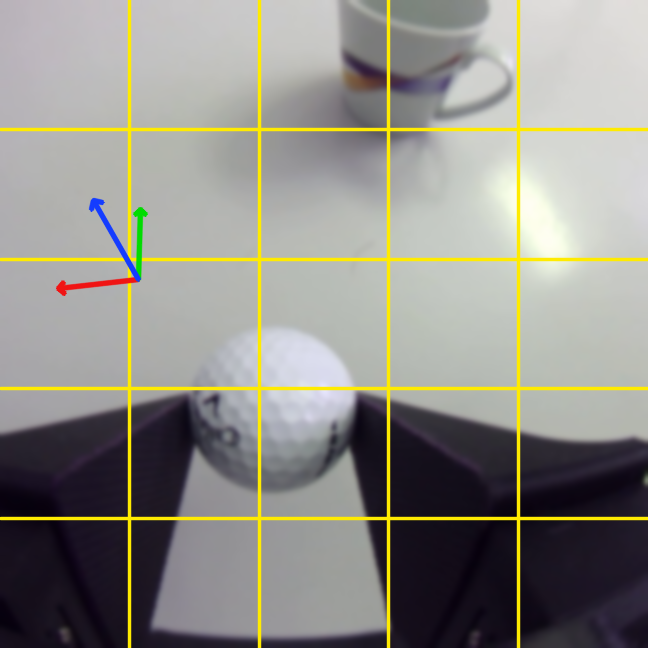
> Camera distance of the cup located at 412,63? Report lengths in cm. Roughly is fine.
16 cm.
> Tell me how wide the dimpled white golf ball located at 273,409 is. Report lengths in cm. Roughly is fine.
5 cm.
